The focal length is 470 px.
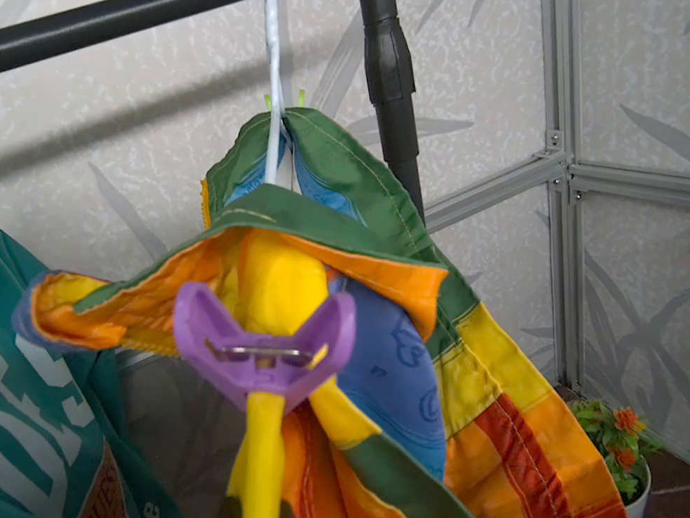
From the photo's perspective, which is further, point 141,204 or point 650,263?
point 650,263

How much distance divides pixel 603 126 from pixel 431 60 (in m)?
0.267

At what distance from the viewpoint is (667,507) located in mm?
707

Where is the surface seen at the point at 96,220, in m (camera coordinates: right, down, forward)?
(-0.285, -0.041, 0.501)

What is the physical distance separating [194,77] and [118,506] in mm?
409

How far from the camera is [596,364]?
0.915m

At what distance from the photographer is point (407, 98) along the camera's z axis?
34.8 cm

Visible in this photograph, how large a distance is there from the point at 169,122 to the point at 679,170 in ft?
2.089

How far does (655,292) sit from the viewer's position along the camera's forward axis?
0.774 m

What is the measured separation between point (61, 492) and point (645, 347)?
33.05 inches

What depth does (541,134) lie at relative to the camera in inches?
30.72

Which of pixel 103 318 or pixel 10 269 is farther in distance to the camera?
pixel 10 269

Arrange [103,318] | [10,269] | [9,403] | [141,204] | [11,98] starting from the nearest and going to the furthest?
[103,318]
[9,403]
[10,269]
[11,98]
[141,204]

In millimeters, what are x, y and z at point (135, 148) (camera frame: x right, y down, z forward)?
(-238, -117, 502)

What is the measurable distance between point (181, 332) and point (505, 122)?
735mm

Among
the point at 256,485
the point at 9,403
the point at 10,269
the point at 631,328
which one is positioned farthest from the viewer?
the point at 631,328

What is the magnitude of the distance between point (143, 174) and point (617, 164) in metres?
0.646

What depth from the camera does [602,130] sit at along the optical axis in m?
0.741

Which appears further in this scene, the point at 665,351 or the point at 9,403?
the point at 665,351

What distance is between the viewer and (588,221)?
2.681 ft

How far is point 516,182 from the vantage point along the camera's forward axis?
0.758 metres

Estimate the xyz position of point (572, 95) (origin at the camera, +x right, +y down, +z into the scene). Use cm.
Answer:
(31.6, -22.0, 74.7)

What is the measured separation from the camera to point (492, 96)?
2.356 ft
